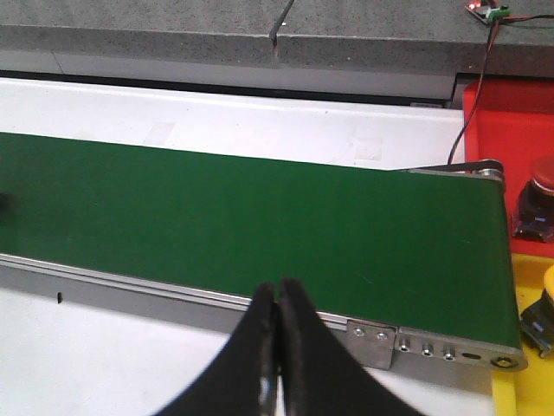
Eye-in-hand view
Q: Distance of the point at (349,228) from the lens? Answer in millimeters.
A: The depth is 347 mm.
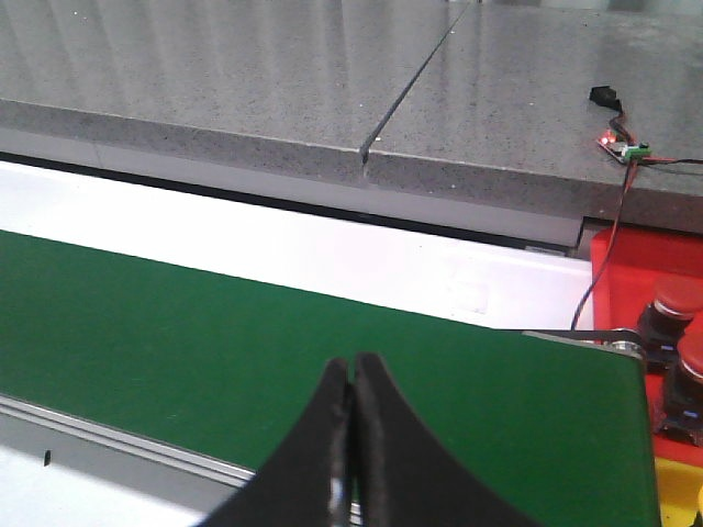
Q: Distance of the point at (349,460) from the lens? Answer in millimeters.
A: The depth is 82 mm.
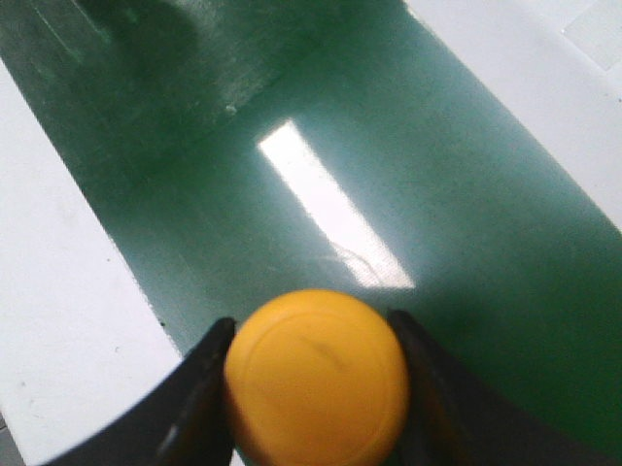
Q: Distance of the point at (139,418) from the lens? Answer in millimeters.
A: The depth is 73 mm.
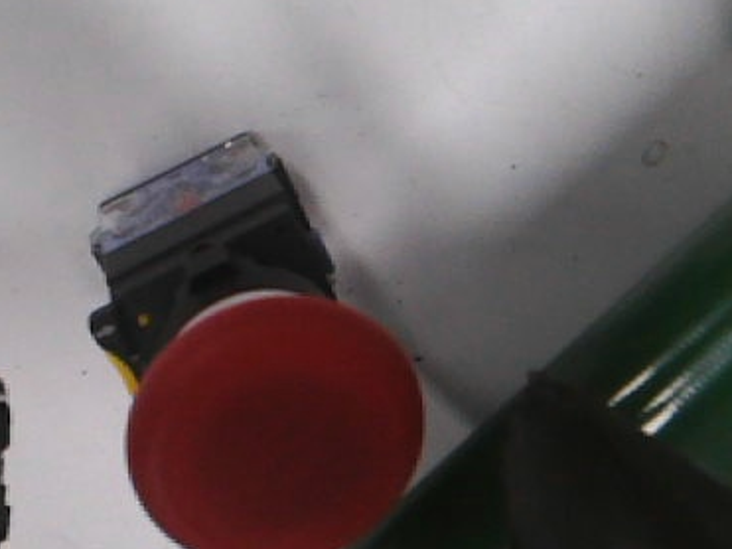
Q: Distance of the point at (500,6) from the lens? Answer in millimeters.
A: The depth is 188 mm.
